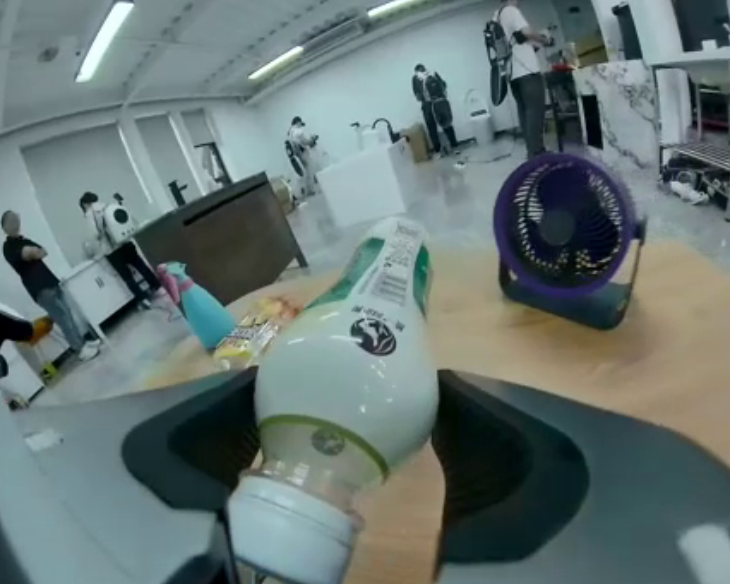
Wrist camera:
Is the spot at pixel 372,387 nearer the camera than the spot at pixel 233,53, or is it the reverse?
Of the spot at pixel 372,387 and the spot at pixel 233,53, nearest the camera position is the spot at pixel 372,387.
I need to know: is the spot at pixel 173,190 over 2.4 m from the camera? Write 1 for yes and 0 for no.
0
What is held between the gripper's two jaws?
a bottle with a white cap
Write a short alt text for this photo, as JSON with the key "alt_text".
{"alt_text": "A gripper's view over a wooden tabletop with several items on it, in a bright room where people are standing in the background."}
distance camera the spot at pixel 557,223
The depth of the spot at pixel 557,223 is 0.2 m.
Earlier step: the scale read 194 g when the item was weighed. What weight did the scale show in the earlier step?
194 g
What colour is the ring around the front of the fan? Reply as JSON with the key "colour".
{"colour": "purple"}
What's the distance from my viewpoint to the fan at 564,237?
From the viewpoint of this photo, the fan at 564,237 is 0.2 m away.
